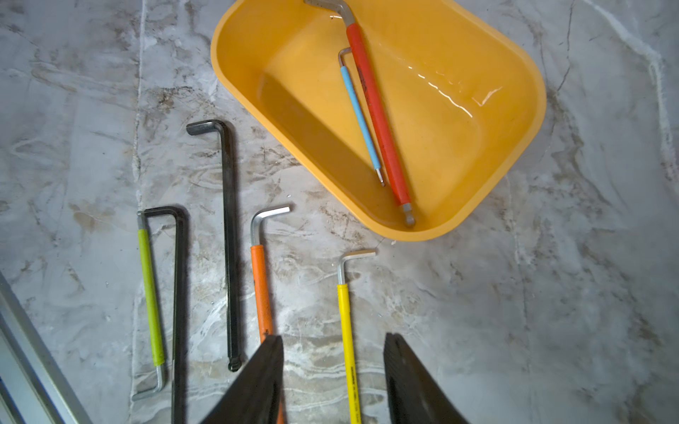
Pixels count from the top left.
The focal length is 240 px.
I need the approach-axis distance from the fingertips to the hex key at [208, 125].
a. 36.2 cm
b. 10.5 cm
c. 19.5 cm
c.

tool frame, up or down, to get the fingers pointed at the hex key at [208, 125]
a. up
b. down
a.

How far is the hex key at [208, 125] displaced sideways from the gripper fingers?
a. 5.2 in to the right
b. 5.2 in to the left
b.

